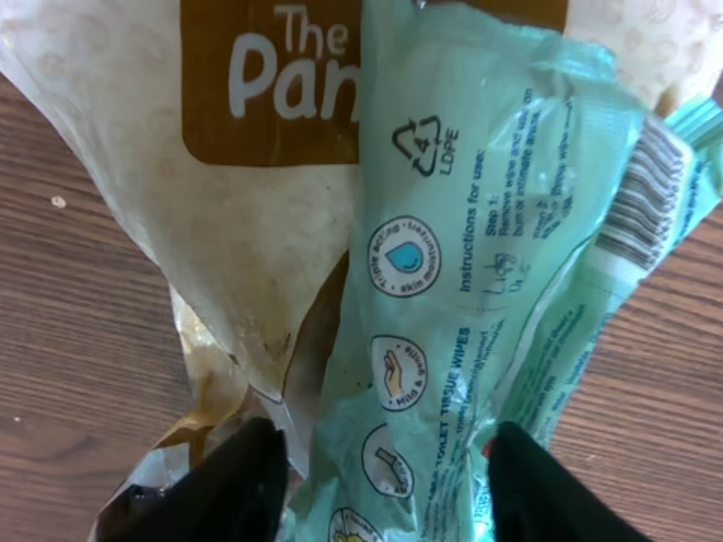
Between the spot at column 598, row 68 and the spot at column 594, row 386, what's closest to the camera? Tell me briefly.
The spot at column 598, row 68 is nearer the lens.
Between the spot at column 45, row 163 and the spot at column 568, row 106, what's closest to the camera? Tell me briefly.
The spot at column 568, row 106 is nearer the lens.
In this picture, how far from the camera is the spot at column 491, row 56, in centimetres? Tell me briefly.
Roughly 7.5 centimetres from the viewpoint.
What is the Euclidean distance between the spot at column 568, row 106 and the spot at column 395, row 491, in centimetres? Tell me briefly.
7.3 centimetres
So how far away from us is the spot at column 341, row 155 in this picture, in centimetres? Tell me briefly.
About 9.1 centimetres from the camera.
